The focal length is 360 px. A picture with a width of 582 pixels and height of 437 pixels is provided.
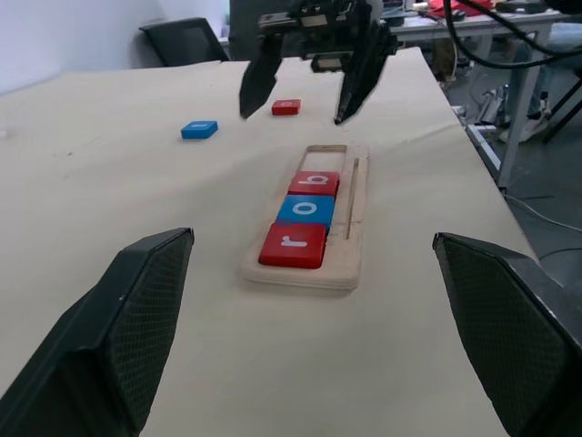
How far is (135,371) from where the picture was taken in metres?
0.064

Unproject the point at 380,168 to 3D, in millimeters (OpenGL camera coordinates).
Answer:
(68, 42, -268)

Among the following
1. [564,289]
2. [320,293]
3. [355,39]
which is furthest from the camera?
[355,39]

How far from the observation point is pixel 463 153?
282mm

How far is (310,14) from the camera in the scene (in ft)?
0.757

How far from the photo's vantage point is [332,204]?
0.691 ft

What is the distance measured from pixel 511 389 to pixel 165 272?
0.244 feet

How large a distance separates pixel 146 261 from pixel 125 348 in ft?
0.057

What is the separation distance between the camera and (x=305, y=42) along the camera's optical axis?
24.6cm

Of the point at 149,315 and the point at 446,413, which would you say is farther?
the point at 446,413

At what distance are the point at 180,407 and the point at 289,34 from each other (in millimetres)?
242

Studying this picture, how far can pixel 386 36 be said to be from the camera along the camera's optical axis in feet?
0.758

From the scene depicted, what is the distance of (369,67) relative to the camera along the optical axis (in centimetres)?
23.9

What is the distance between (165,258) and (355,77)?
0.211 meters

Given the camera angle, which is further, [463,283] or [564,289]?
[463,283]

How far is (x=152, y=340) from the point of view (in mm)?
70

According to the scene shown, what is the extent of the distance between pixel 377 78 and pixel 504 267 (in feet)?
0.699

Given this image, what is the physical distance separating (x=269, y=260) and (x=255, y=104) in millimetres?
165

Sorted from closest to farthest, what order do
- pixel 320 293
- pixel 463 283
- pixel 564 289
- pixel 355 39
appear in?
pixel 564 289 < pixel 463 283 < pixel 320 293 < pixel 355 39

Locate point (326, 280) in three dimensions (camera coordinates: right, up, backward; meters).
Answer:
(0.016, -0.027, -0.165)

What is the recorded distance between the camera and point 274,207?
22.2cm

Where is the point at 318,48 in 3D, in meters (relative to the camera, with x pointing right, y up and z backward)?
(0.020, 0.125, -0.248)
